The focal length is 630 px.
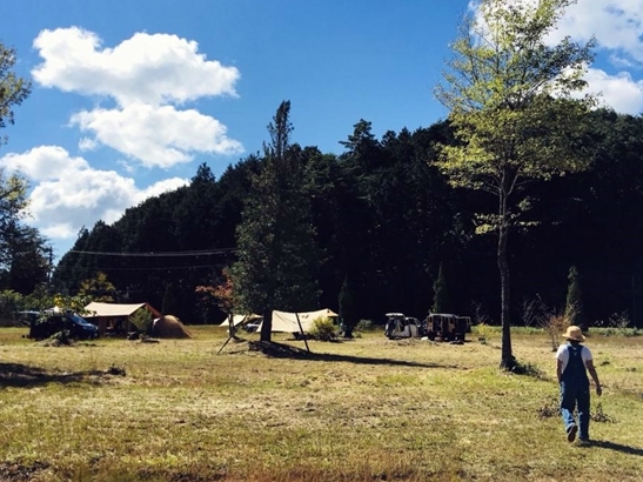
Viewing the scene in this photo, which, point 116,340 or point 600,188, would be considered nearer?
point 116,340

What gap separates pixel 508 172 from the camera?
751 inches

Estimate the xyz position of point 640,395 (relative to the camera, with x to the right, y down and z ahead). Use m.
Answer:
(7.17, 3.48, 14.49)

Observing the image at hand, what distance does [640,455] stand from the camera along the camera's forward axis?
335 inches

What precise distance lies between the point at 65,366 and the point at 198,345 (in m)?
15.3

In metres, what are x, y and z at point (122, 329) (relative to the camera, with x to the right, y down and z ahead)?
(-15.77, 7.04, 49.83)

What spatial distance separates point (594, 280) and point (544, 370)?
4868 centimetres

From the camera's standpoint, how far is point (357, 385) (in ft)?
53.3

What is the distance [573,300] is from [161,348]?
31739 mm

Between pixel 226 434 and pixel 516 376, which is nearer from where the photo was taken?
pixel 226 434

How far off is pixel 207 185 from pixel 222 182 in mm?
2089

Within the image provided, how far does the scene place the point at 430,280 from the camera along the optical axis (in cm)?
6473

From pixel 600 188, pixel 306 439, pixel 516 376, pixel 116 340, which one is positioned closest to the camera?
pixel 306 439

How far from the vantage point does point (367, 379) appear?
18059mm

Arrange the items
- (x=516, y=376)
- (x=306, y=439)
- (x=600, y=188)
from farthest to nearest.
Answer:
(x=600, y=188), (x=516, y=376), (x=306, y=439)

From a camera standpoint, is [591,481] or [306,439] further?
[306,439]

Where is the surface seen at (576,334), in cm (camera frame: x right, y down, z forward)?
(384, 141, 966)

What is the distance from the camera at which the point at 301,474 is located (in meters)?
7.31

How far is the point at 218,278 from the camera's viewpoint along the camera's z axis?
225 ft

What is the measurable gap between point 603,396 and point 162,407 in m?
9.36

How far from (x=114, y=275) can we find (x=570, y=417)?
2992 inches

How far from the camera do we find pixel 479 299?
63511 millimetres

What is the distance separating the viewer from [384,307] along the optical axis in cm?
6602
